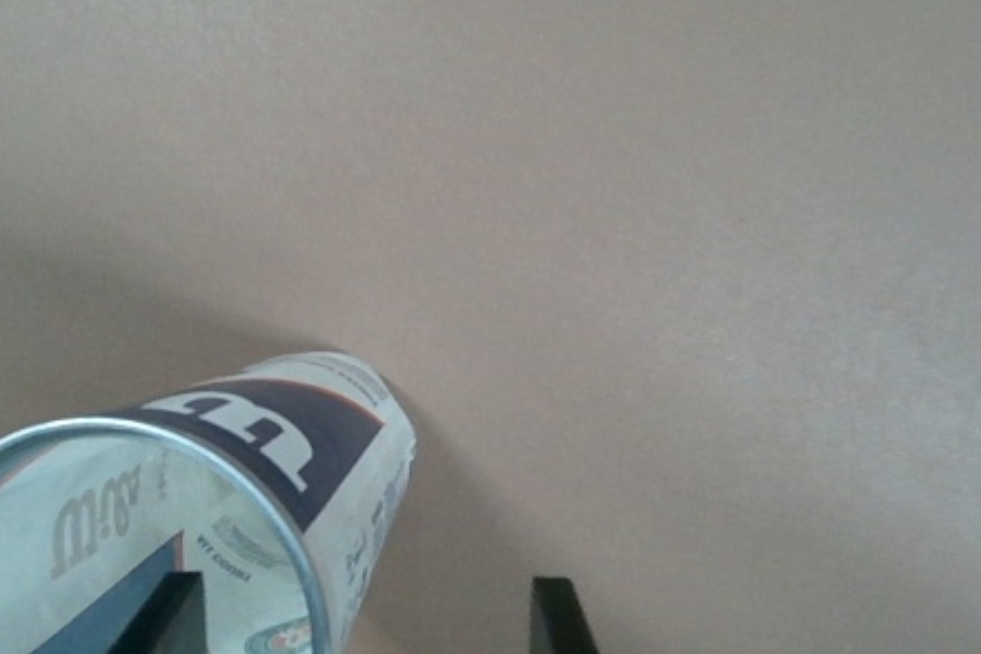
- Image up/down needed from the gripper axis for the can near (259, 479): Up.
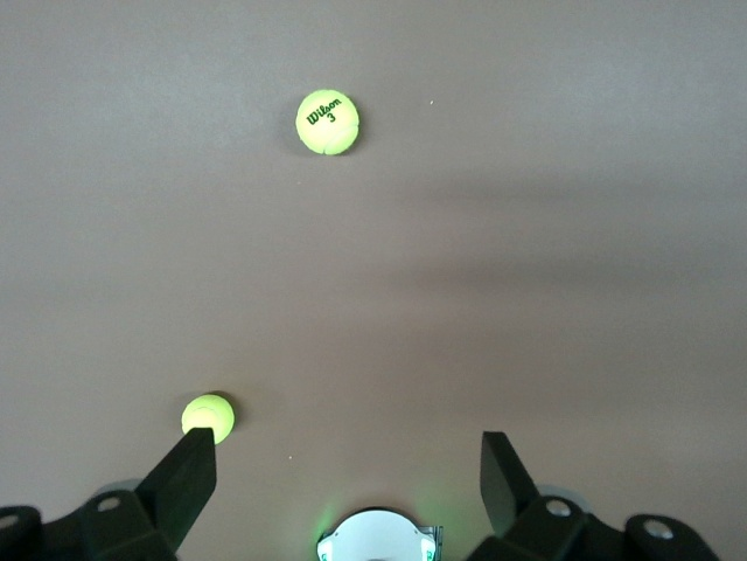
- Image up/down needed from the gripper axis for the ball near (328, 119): Up.
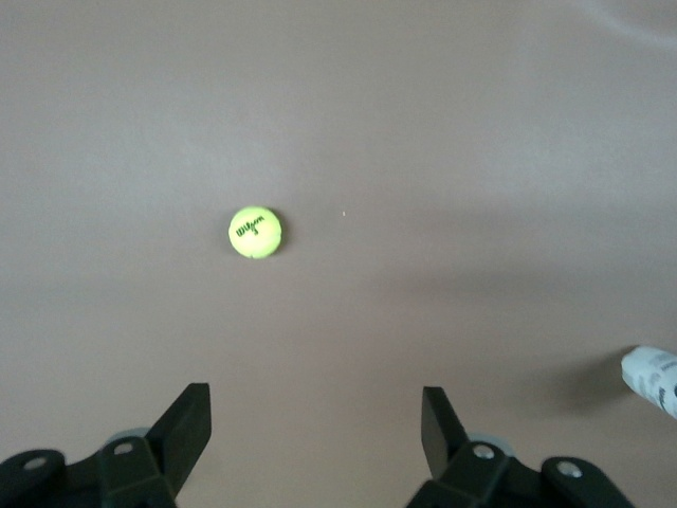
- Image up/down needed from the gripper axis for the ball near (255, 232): Up.
